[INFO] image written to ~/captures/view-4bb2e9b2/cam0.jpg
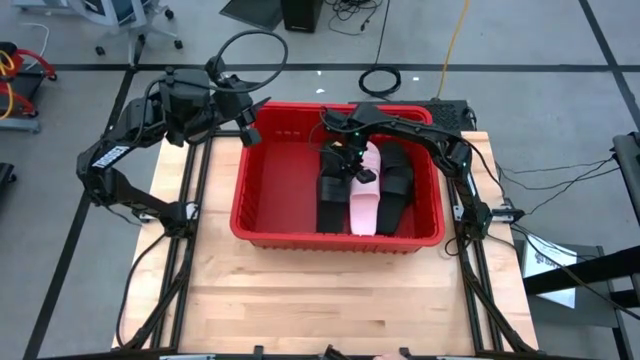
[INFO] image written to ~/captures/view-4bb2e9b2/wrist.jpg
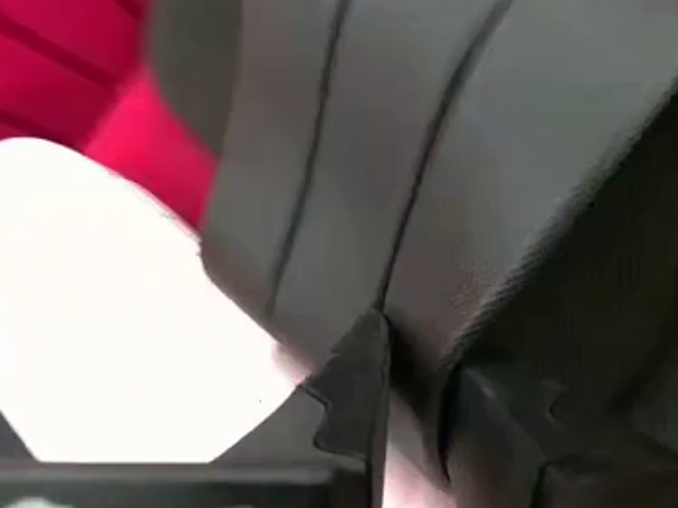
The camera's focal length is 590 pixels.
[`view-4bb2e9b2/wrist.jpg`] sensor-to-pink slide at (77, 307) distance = 0.17 meters
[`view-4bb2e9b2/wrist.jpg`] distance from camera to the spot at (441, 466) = 0.10 meters
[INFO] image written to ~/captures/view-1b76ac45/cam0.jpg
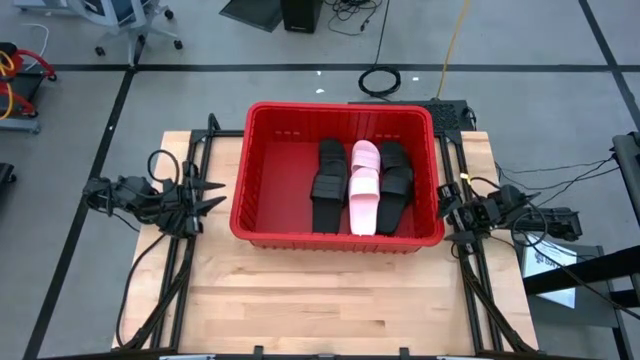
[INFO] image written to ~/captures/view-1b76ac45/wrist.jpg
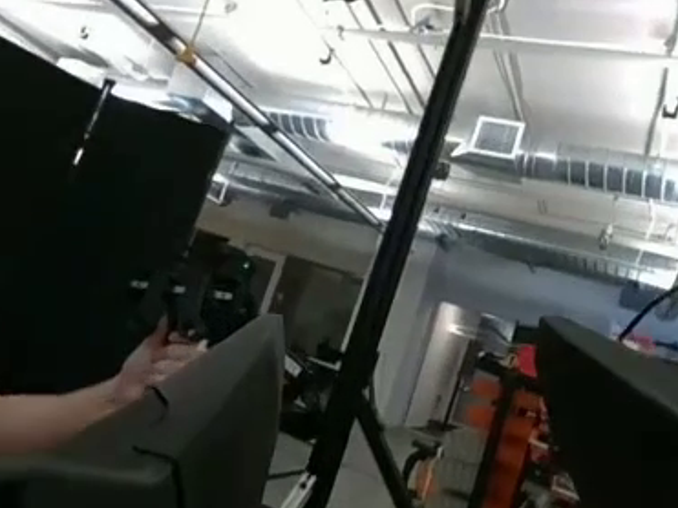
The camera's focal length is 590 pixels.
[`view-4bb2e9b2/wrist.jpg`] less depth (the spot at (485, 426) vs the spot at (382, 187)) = the spot at (485, 426)
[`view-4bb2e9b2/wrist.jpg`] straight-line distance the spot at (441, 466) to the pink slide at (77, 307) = 0.12 meters
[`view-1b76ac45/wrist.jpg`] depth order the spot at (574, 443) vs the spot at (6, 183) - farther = the spot at (6, 183)
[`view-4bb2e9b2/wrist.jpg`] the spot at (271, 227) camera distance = 0.13 meters
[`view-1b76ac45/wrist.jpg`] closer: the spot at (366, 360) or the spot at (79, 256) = the spot at (366, 360)
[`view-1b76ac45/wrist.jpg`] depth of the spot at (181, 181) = 2.18 meters
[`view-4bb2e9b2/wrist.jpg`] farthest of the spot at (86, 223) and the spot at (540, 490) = the spot at (86, 223)
